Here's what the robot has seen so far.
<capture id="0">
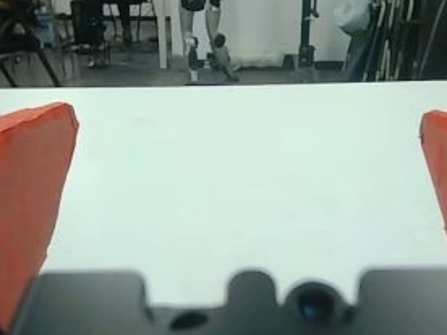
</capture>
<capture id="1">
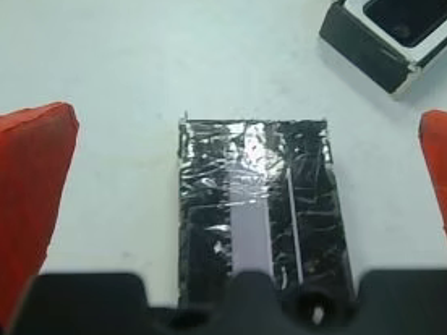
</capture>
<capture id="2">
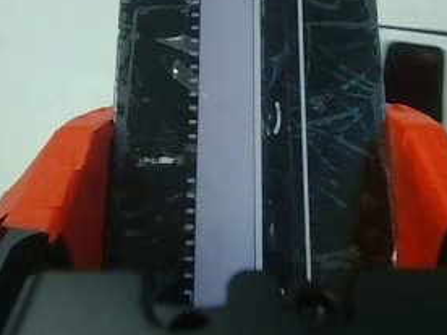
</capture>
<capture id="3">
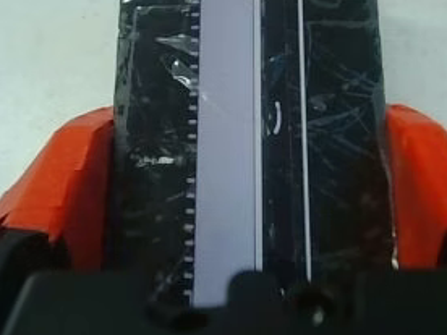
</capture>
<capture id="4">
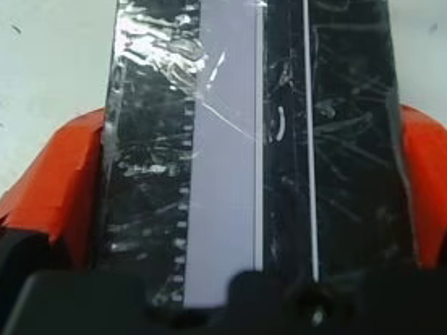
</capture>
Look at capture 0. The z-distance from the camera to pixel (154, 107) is 0.62 m.
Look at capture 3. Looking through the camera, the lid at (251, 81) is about 0.11 m away.
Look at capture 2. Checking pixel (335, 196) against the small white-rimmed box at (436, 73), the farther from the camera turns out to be the small white-rimmed box at (436, 73).
